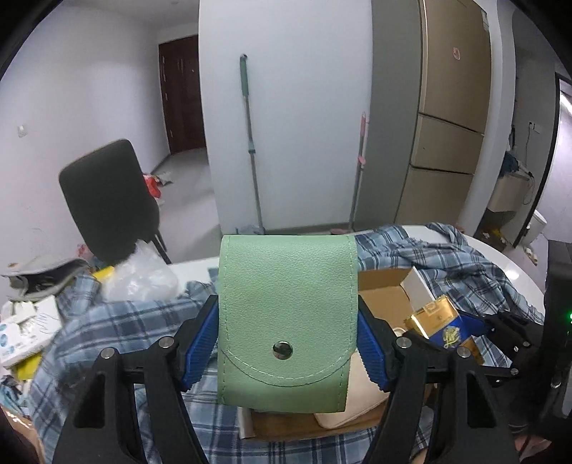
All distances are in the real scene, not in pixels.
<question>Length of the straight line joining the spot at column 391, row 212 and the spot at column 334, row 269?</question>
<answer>About 110.5cm</answer>
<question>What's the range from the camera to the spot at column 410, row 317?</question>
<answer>About 15.6cm</answer>
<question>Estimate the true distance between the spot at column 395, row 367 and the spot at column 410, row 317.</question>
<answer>About 11.4cm</answer>
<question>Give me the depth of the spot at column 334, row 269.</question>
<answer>About 10.4cm</answer>
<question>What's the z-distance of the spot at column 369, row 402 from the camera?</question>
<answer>About 17.1cm</answer>
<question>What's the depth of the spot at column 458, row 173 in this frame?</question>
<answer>About 84.8cm</answer>
